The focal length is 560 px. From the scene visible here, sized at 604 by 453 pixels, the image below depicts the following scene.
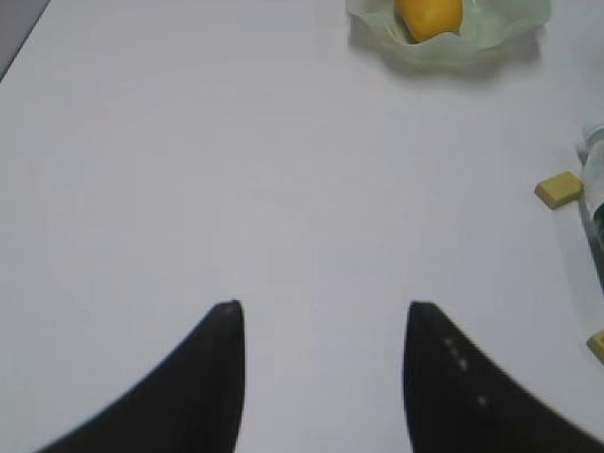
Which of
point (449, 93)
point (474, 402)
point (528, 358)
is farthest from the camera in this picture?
point (449, 93)

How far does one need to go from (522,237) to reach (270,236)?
0.19 metres

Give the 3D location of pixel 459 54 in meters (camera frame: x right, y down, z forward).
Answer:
(0.151, -0.165, 0.535)

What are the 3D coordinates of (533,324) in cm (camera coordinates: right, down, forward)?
(15.4, 6.5, 38.3)

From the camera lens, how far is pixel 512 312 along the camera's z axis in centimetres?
38.8

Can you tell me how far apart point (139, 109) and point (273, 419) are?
30.7 centimetres

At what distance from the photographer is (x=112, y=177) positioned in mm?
464

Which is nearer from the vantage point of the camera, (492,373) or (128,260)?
(492,373)

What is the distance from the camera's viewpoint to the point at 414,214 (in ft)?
1.44

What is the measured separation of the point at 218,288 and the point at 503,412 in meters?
0.33

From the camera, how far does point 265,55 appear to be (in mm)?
566

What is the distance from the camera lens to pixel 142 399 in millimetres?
83

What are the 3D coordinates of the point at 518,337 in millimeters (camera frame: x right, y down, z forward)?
(142, 73, 377)

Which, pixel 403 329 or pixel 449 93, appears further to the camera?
pixel 449 93

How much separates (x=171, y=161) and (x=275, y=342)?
188 mm

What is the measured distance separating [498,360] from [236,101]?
31.6 centimetres

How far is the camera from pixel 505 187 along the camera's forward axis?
45.6 cm

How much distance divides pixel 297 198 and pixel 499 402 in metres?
0.37

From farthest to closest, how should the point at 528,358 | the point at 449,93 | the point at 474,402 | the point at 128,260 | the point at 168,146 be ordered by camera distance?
the point at 449,93, the point at 168,146, the point at 128,260, the point at 528,358, the point at 474,402

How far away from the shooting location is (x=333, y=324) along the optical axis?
38.3cm

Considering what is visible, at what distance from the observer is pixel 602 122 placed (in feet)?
1.45

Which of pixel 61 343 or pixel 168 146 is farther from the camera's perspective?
pixel 168 146

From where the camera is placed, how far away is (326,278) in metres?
0.40
